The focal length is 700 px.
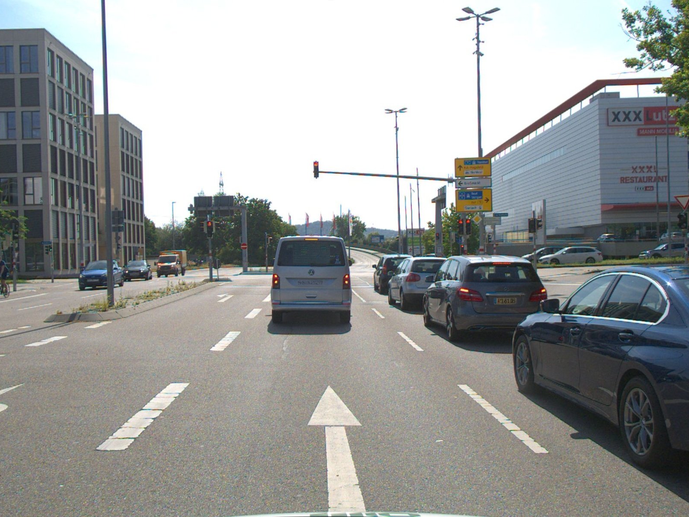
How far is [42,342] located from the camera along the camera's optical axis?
1237 cm

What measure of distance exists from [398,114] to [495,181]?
29302 millimetres

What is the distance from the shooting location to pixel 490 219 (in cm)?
3941

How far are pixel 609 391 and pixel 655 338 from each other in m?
0.73

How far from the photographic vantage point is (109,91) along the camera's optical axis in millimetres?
18954

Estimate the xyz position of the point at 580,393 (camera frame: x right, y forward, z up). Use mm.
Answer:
(2458, 7304, -1339)

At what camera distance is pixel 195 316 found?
59.1 feet

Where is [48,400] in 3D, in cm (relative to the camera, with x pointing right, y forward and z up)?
(-311, 724, -142)

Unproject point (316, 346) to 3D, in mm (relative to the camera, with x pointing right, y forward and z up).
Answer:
(-495, 12115, -1454)

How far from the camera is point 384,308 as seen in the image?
66.5 ft

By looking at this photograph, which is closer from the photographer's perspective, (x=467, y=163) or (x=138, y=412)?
(x=138, y=412)

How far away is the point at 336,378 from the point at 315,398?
1401 millimetres

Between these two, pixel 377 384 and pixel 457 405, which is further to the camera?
pixel 377 384

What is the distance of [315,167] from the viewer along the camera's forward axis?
37.6 metres

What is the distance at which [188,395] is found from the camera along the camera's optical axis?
758 centimetres

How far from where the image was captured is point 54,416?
652 cm

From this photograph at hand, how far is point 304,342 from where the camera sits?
41.0 feet

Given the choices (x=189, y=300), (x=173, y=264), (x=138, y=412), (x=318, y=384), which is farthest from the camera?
(x=173, y=264)

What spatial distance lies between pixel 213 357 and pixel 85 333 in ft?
14.9

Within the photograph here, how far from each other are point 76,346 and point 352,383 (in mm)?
5784

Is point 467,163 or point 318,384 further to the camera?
point 467,163

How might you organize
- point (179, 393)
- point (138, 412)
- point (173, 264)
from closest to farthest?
point (138, 412), point (179, 393), point (173, 264)

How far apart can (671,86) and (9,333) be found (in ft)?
53.8
